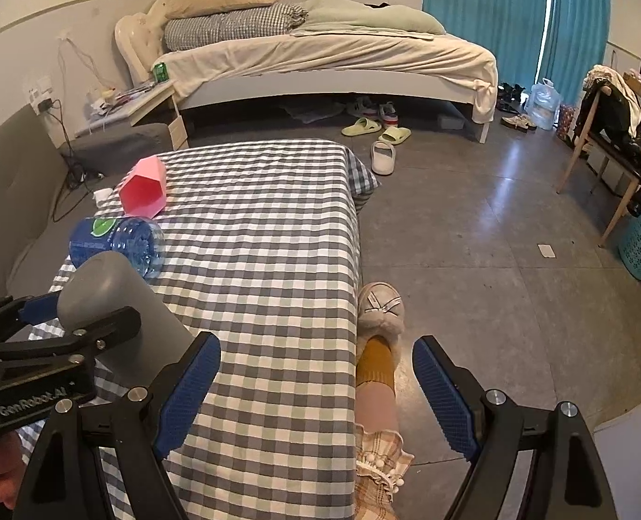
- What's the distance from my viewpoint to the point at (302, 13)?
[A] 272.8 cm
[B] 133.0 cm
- B
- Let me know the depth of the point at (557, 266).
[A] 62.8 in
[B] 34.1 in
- B
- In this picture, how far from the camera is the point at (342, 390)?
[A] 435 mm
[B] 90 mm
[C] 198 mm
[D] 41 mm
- C
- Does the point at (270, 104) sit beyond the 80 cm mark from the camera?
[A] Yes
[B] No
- A
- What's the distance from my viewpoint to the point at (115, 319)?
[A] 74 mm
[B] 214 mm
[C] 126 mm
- C
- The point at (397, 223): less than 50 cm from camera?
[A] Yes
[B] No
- B
